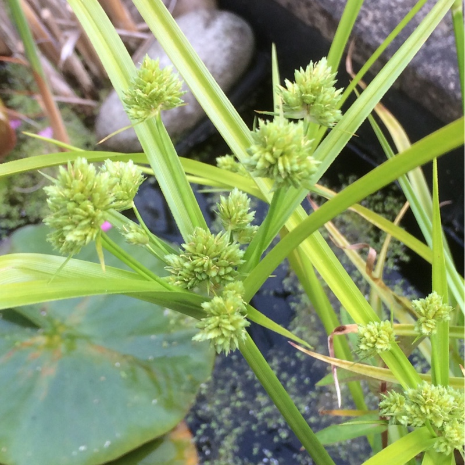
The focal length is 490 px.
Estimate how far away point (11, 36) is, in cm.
34.8
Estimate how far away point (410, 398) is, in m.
0.141
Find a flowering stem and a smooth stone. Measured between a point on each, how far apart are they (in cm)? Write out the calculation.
Flowering stem: pixel (131, 261), depth: about 12.9 cm
Smooth stone: pixel (218, 59), depth: about 36.7 cm
Gap in the image plane: about 13.7 cm
Depth gap = 36.7 - 12.9 = 23.8 cm
Distance = sqrt(gap in the image plane^2 + depth gap^2) = sqrt(13.7^2 + 23.8^2) = 27.5 cm
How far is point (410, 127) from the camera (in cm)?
29.5
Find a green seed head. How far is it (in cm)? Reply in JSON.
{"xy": [86, 200], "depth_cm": 11.4}
